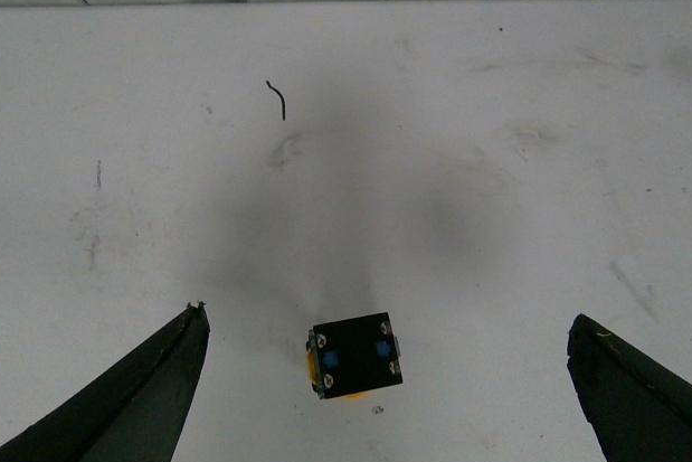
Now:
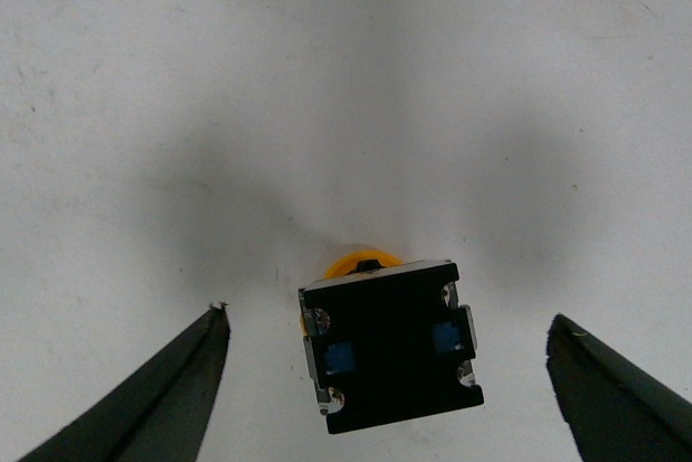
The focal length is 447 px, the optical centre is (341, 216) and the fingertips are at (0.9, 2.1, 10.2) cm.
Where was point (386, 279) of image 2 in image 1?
[353, 319]
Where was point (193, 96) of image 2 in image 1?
[238, 228]
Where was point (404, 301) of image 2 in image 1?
[362, 330]
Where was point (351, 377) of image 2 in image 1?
[336, 369]
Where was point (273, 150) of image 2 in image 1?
[287, 262]
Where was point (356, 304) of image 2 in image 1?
[339, 332]
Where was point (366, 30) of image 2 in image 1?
[345, 189]
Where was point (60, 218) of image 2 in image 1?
[147, 304]
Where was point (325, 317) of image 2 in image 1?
[323, 338]
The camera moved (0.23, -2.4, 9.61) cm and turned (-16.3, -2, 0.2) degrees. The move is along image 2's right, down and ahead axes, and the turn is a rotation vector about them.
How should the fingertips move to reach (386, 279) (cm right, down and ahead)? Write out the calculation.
Same point in image 1: (353, 319)
Lens distortion: small
Corrected for the turn = (353, 319) rotated by (16.3, 2, -0.2) degrees = (368, 190)
Parallax in y = 190 − 279 = -89 px
Pixels from centre = 190 − 216 = -26 px
Depth = (focal length × move down − pixels from centre × move ahead) / parallax = (447 × (-2.4) − (-26) × 9.61) / (-89) = (-1072.8 − (-249.86)) / (-89) = -822.94 / (-89) = 9.2 cm
Right of the camera = (x − centre x) × depth / focal length = (386 − 341) × 9.2 / 447 = 0.9 cm
Down from the camera = (y − centre y) × depth / focal length = (279 − 216) × 9.2 / 447 = 1.3 cm
From the fingertips = (right, down, depth) − fingertips = (0.9, 1.3, 9.2) − (0.9, 2.1, 10.2) = (0.0, -0.8, -1.0) cm
If I closed now, would that point be between the fingertips? maybe
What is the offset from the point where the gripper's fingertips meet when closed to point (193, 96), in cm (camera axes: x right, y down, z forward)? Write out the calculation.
Same point in image 1: (238, 228)
Lens distortion: small
Corrected for the turn = (238, 228) rotated by (16.3, 2, -0.2) degrees = (251, 99)
Parallax in x = 251 − 193 = 58 px
Pixels from centre = 251 − 341 = -90 px
Depth = (focal length × move right − pixels from centre × move ahead) / parallax = (447 × 0.23 − (-90) × 9.61) / 58 = (102.81 − (-864.9)) / 58 = 967.71 / 58 = 16.7 cm
Right of the camera = (x − centre x) × depth / focal length = (193 − 341) × 16.7 / 447 = -5.5 cm
Down from the camera = (y − centre y) × depth / focal length = (96 − 216) × 16.7 / 447 = -4.5 cm
From the fingertips = (right, down, depth) − fingertips = (-5.5, -4.5, 16.7) − (0.9, 2.1, 10.2) = (-6.4, -6.6, 6.5) cm
If I closed now, would that point be between the fingertips? no
